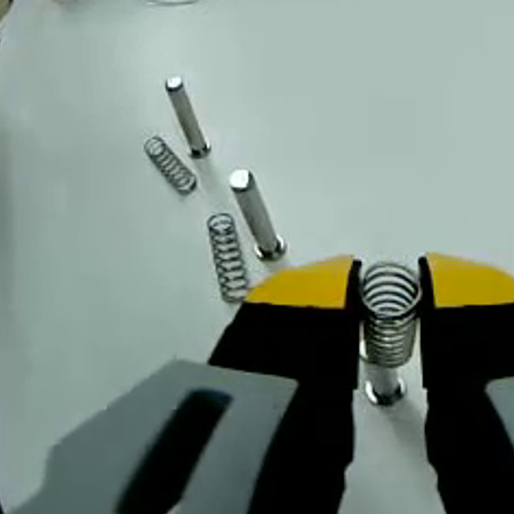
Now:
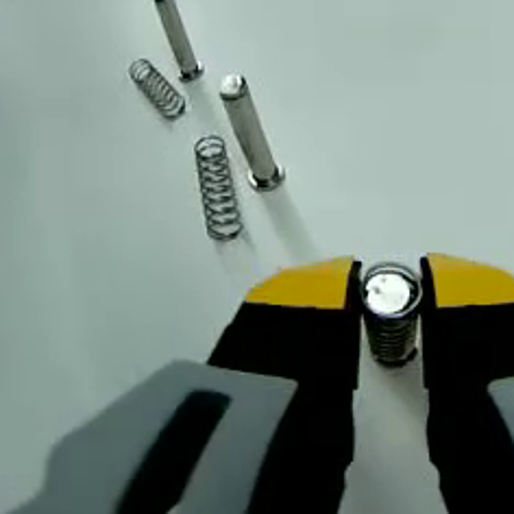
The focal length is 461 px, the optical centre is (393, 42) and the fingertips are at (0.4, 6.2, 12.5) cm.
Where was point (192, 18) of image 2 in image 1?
[199, 98]
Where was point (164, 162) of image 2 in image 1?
[177, 231]
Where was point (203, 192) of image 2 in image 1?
[217, 262]
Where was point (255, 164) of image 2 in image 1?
[261, 238]
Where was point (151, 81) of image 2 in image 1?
[164, 158]
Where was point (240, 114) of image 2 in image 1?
[248, 201]
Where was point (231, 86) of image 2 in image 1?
[240, 180]
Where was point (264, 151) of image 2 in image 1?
[268, 229]
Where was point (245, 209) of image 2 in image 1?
[252, 276]
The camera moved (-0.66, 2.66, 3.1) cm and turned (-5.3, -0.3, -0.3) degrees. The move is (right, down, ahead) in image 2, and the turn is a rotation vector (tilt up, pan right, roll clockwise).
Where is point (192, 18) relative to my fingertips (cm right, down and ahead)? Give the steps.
Match in image 1: (199, 98)
Lens distortion: too large to triangulate
Depth by eye: about 31.1 cm
Right of the camera: about -14.5 cm
Down from the camera: about -1.7 cm
From the fingertips = (right, down, depth) - fingertips = (-14.5, -1.7, 31.1) - (0.4, 6.2, 12.5) = (-14.9, -7.9, 18.6) cm
Would the fingertips close on that exact spot? no
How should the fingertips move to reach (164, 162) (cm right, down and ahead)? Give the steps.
Match in image 1: (177, 231)
Lens distortion: too large to triangulate
Depth by eye: about 20.5 cm
Right of the camera: about -11.5 cm
Down from the camera: about 6.0 cm
From the fingertips = (right, down, depth) - fingertips = (-11.5, 6.0, 20.5) - (0.4, 6.2, 12.5) = (-11.9, -0.2, 8.0) cm
Would the fingertips close on that exact spot? no
